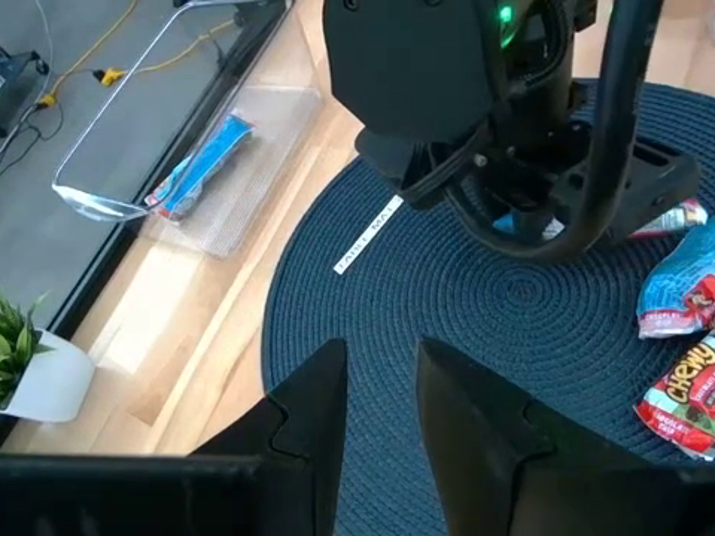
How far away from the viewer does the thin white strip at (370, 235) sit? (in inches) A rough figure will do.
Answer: approx. 15 inches
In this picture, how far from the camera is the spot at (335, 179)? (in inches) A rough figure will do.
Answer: approx. 17 inches
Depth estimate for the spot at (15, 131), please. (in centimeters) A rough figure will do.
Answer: approx. 274 centimeters
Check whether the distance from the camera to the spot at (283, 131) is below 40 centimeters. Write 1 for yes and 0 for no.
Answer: 0
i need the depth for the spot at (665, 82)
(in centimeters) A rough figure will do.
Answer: approx. 38 centimeters
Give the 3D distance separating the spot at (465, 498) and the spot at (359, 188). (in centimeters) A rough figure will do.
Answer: approx. 35 centimeters
